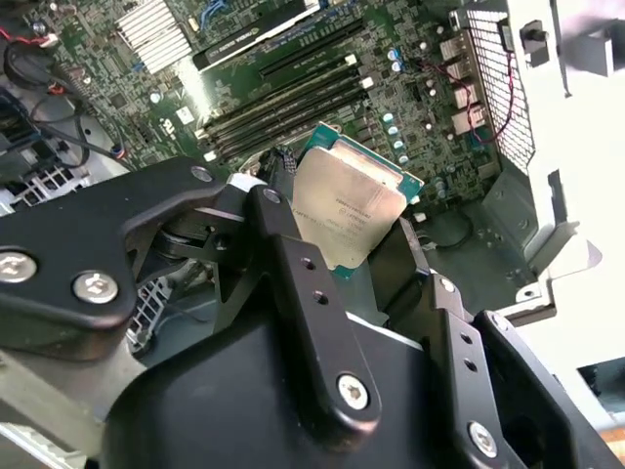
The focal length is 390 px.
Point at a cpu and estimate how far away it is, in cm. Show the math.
Location: (347, 200)
Endpoints: (295, 175), (388, 231)
Size in the image = √((388 - 295)² + (231 - 175)²) = 109 px
True size ≈ 4.3 cm
Distance = focal length · true size / size in the image = 390 · 4.3 / 109 = 15.4 cm
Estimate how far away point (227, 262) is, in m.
0.112
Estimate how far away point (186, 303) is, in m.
0.457
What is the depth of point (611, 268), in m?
0.231
